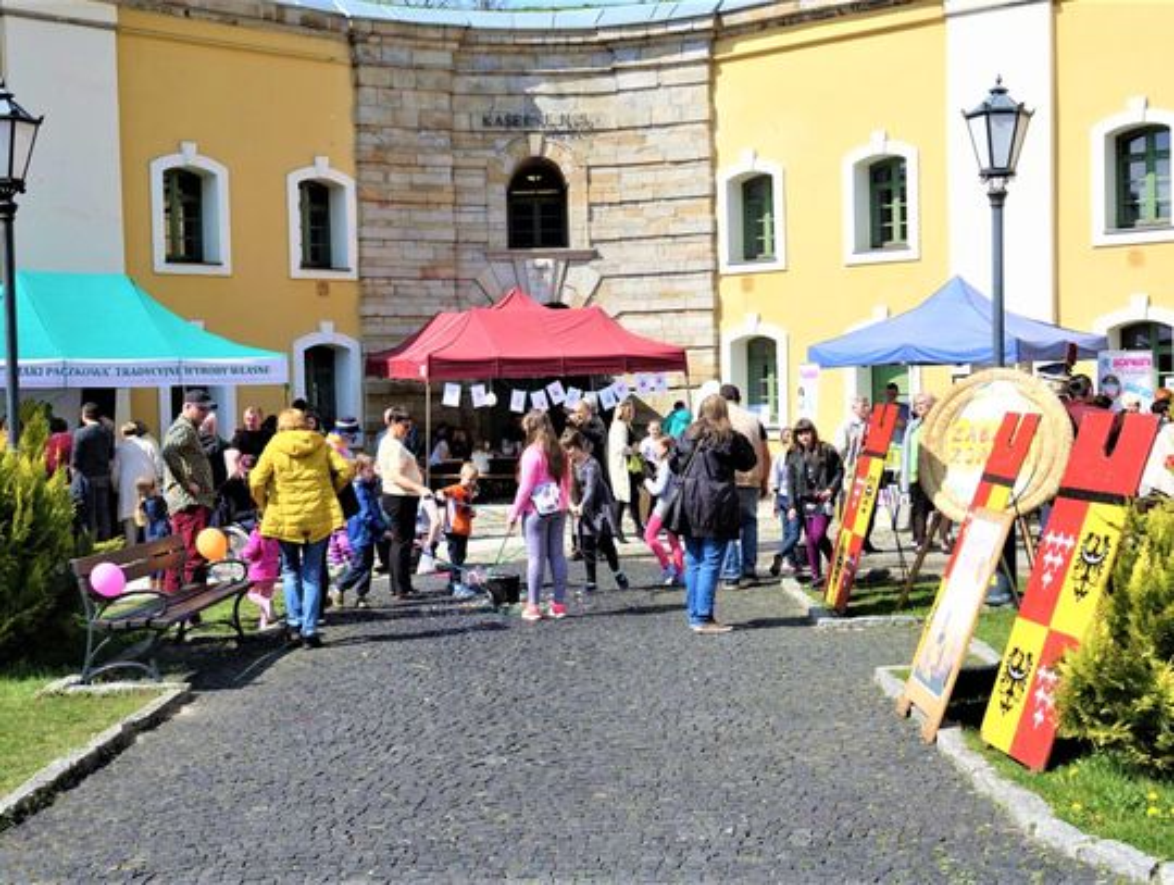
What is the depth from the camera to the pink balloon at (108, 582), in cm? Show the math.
Opposite edges: (89, 580), (126, 580)
Actual size across the view ≈ 23.5 cm
Size in pixels = 126 − 89 = 37 px
Focal length ≈ 1530 px
Distance from the camera = focal length × actual size / size in pixels = 1530 × 23.5 / 37 = 971.8 cm
